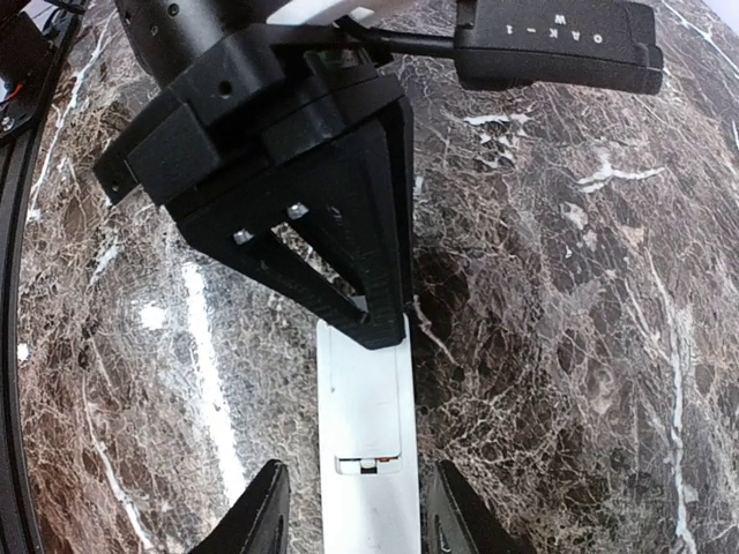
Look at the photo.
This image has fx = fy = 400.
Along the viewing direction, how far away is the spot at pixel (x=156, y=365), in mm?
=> 170
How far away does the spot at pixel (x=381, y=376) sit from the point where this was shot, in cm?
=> 14.2
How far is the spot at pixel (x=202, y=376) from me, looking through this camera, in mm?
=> 166
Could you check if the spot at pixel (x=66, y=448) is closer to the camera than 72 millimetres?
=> Nope
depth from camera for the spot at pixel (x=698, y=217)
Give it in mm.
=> 173
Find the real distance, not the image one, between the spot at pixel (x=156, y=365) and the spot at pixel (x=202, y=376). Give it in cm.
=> 2.7
